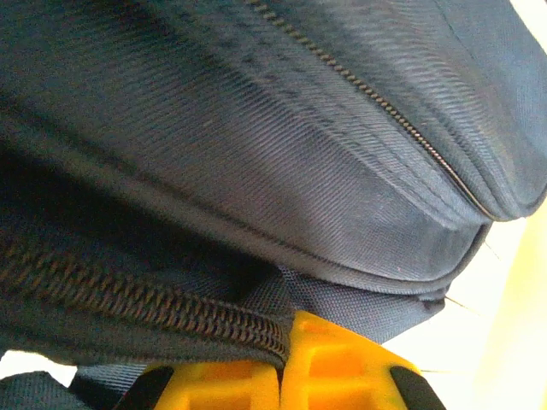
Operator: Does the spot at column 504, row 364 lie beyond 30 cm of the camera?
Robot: Yes.
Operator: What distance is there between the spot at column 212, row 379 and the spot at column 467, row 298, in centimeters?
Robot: Roughly 54.4 cm.
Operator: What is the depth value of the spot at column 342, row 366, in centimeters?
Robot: Roughly 7.1 cm.
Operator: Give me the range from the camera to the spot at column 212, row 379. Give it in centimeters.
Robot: Roughly 5.9 cm.
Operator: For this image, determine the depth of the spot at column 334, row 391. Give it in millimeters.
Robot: Roughly 58 mm.
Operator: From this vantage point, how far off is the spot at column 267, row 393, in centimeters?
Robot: Roughly 5.6 cm.
